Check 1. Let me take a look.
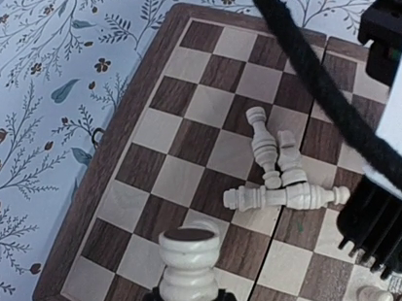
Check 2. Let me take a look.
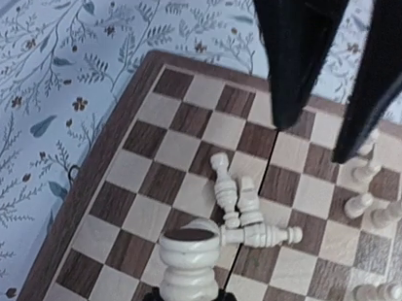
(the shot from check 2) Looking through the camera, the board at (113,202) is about twenty-five centimetres away.
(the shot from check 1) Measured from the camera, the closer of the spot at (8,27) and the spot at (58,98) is the spot at (58,98).
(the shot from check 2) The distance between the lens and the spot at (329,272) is twenty-two centimetres.
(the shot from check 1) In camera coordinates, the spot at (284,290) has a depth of nineteen centimetres.
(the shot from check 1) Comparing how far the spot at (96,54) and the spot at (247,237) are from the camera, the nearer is the spot at (247,237).
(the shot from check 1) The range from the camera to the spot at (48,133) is twenty-eight centimetres.
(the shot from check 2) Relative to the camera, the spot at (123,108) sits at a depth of twenty-nine centimetres.
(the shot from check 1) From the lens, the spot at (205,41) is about twenty-seven centimetres away.
